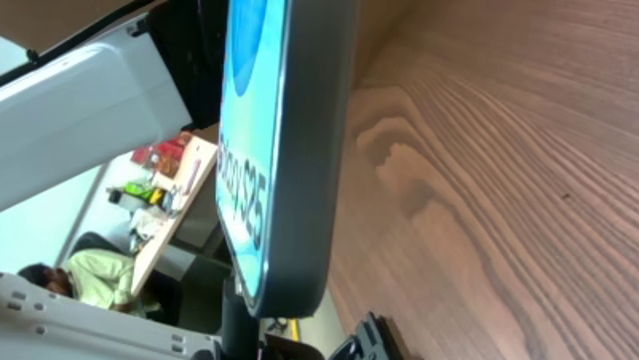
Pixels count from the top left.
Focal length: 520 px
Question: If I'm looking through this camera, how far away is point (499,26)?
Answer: ~59.6cm.

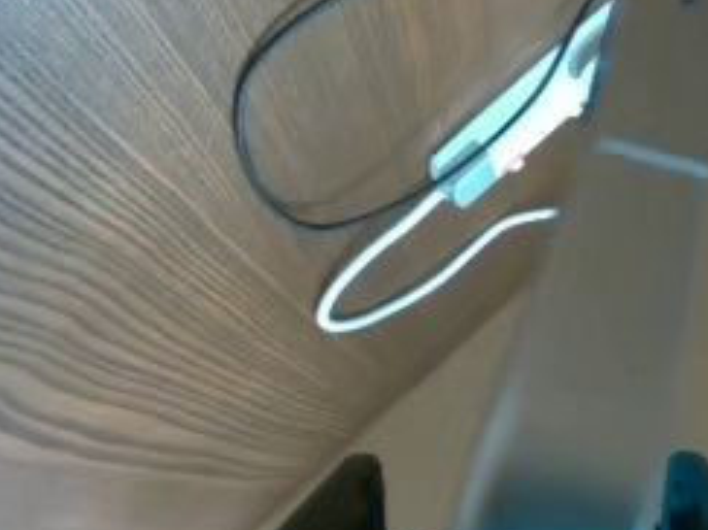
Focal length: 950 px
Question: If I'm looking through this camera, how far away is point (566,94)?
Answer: ~56.4cm.

